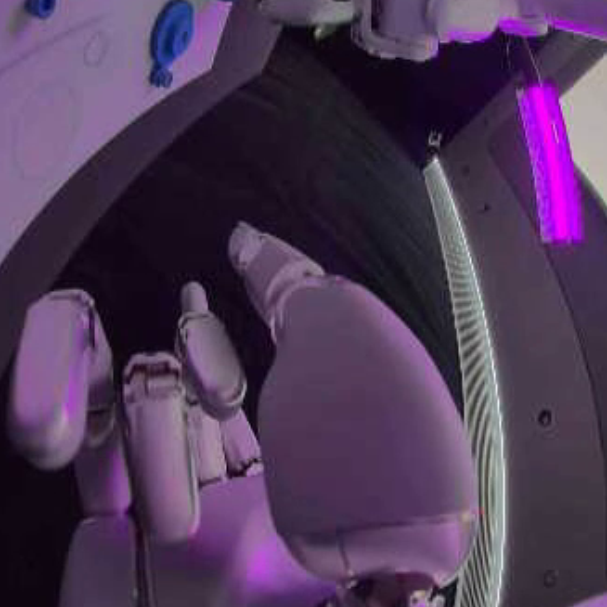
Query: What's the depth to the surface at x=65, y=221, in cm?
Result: 17.7
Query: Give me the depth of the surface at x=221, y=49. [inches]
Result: 12.6
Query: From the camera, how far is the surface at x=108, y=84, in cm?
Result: 14.3
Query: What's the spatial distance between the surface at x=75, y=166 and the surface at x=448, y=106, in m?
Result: 3.364
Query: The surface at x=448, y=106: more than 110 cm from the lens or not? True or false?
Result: true
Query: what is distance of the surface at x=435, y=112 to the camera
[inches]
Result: 95.3
